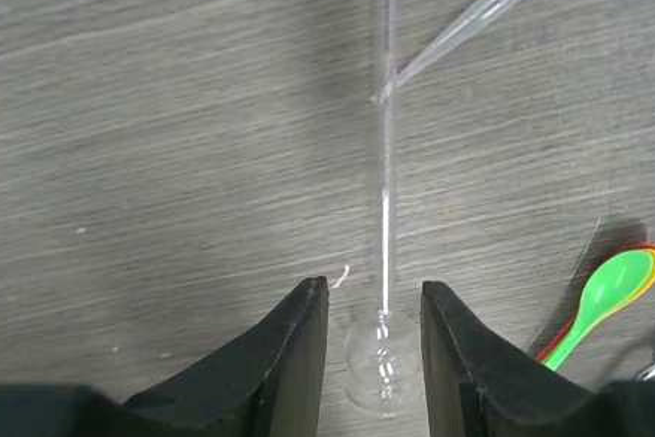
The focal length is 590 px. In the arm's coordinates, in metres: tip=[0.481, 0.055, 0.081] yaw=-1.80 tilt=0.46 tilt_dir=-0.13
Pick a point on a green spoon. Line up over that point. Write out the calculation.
Green spoon: pixel (616, 282)
Going straight down, the gripper lands at: (385, 196)
Gap right in the image ≈ 0.085 m
Gap up in the image ≈ -0.029 m
Image right, in the arm's axes = (cos(yaw), sin(yaw)) = (cos(-1.80), sin(-1.80)) = (-0.227, -0.974)
Image up, in the arm's axes = (-sin(yaw), cos(yaw)) = (0.974, -0.227)
Move = gap right × image right + gap up × image up = 0.085 × (-0.227, -0.974) + (-0.029) × (0.974, -0.227) = (-0.048, -0.076) m
New position = tip + move = (0.481, 0.055) + (-0.048, -0.076) = (0.433, -0.021) m
Length of the move = √((-0.048)² + (-0.076)²) = 0.090 m
Lined up before the move (within 0.02 m)? 0.090 ≥ 0.02, so no
